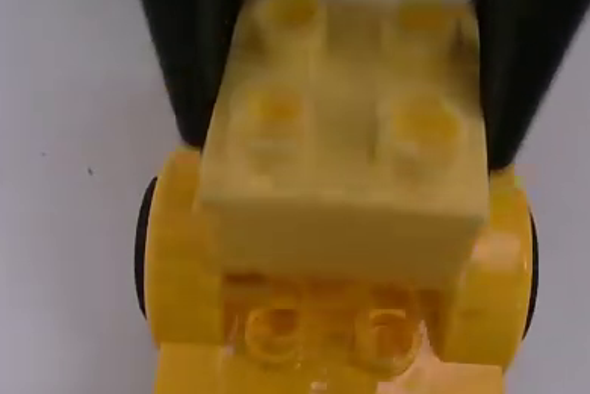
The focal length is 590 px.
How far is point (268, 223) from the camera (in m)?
0.073
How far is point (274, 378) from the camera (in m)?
0.087
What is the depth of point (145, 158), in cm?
12.3
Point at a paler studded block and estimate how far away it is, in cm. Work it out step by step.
Pixel: (344, 125)
Endpoints: (212, 117), (486, 155)
Span in the image = sqrt((486 - 212)^2 + (155 - 117)^2) = 277 px
True span ≈ 3.3 cm
Depth = focal length * true span / span in the image = 590 * 3.3 / 277 = 7.0 cm
